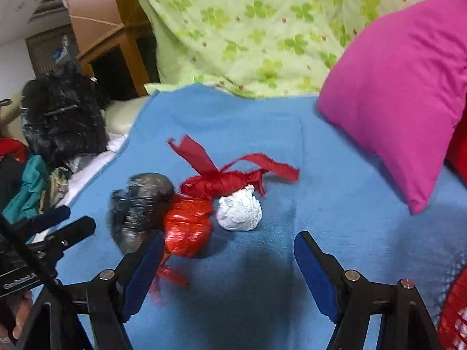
**Question:** The red bag at 187,224 — how wide is it in reality?
[A] 0.056 m
[B] 0.207 m
[C] 0.108 m
**Answer:** [A]

